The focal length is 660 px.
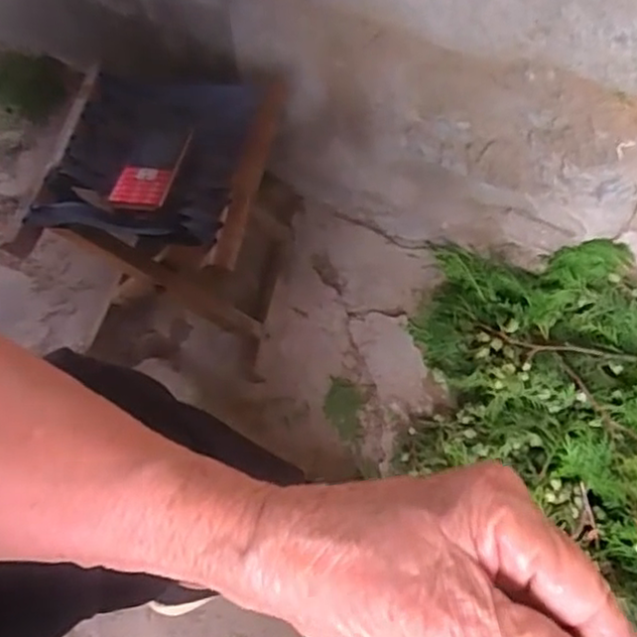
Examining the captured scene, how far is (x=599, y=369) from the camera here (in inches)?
29.70

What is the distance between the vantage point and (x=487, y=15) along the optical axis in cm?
72.0

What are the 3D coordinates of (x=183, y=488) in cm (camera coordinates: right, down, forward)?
(-4.6, 5.8, 23.2)

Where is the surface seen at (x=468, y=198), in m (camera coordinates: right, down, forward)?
(0.201, -0.160, 0.870)

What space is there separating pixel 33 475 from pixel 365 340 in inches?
24.13

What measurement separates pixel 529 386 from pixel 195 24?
687mm

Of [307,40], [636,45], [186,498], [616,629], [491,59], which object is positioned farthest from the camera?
[307,40]

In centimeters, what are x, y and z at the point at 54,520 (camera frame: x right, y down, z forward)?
(-9.3, 7.1, 24.0)

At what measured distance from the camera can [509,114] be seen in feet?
2.44

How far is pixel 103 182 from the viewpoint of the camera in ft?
2.20

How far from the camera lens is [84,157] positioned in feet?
2.24

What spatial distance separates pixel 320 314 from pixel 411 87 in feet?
0.99

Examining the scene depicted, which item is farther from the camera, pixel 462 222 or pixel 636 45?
pixel 462 222

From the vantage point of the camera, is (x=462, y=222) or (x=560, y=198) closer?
(x=560, y=198)

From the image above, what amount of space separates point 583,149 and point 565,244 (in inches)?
6.37

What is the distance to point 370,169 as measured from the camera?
92.5 centimetres

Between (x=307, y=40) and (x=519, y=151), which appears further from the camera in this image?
(x=307, y=40)

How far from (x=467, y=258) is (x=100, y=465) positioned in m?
0.70

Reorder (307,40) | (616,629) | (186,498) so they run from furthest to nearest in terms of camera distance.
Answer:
(307,40) > (186,498) > (616,629)

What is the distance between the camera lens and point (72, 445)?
0.24m

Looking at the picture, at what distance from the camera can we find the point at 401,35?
2.535 ft

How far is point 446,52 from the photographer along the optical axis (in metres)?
0.77

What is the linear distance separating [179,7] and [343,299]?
0.49 metres
